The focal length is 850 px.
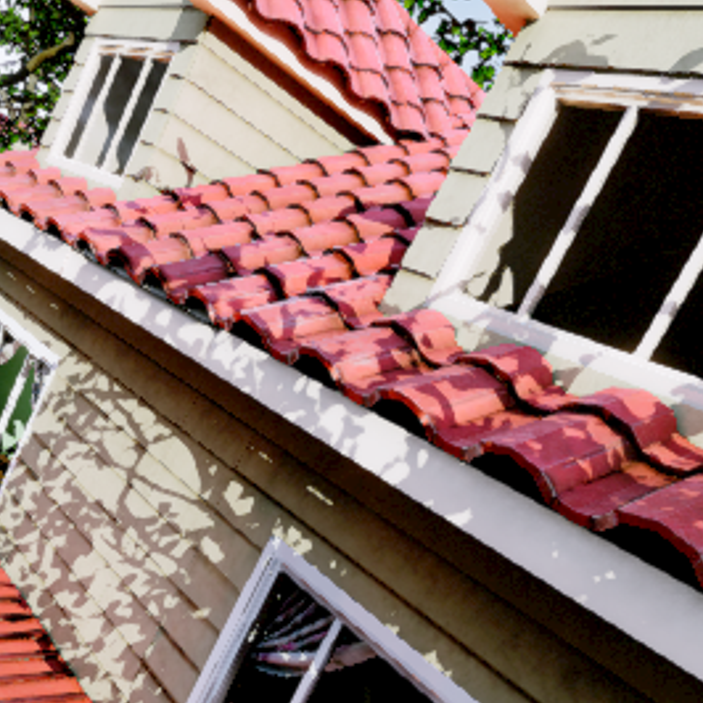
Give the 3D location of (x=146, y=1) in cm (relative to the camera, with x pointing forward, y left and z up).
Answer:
(726, 167, 267)

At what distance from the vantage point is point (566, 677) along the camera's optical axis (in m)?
2.98

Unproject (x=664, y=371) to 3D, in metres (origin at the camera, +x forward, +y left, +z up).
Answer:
(3.24, -1.11, -0.11)

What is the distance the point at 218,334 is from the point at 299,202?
1.87 meters

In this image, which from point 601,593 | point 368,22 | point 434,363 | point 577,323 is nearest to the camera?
point 601,593

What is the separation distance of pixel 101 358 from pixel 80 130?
2.98 meters

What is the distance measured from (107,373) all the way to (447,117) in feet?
13.5

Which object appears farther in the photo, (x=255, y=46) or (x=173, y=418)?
(x=255, y=46)

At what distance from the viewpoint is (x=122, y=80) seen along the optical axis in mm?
8214

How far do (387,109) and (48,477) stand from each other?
12.9 ft

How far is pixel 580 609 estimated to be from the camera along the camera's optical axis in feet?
10.0

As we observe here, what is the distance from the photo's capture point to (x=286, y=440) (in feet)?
14.4

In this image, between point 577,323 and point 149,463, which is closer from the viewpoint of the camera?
point 149,463

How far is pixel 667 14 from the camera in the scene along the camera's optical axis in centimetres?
381

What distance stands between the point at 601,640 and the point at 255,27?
199 inches

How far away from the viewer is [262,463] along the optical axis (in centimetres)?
447

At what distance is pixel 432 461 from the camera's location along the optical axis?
3110 millimetres

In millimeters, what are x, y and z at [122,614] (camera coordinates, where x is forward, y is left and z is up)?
(4830, 1395, -1599)

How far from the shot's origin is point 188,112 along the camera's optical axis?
21.4ft

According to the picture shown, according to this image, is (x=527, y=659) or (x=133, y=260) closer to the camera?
(x=527, y=659)

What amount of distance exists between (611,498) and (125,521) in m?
3.35

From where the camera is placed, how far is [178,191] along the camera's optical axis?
6388mm

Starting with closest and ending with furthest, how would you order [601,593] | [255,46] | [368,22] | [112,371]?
[601,593] < [112,371] < [255,46] < [368,22]
